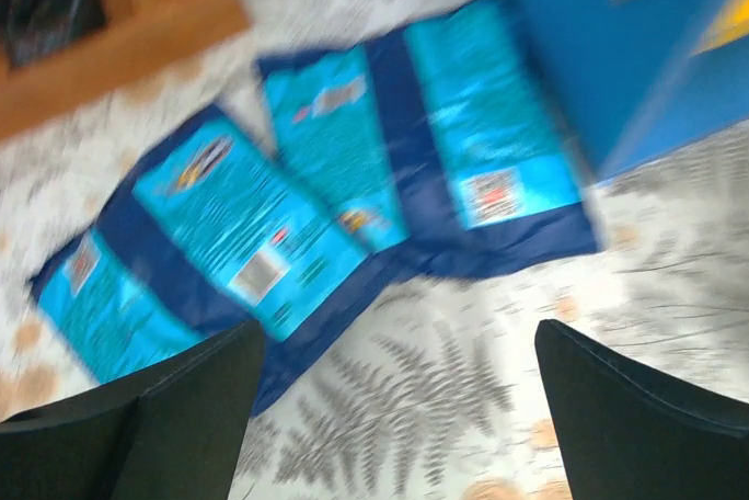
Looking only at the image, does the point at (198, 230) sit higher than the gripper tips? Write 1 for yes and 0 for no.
1.
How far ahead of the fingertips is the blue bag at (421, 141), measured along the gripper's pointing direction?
~16.1 cm.
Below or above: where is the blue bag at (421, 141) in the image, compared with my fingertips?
Above.
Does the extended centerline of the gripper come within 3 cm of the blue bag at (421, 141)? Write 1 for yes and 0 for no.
0
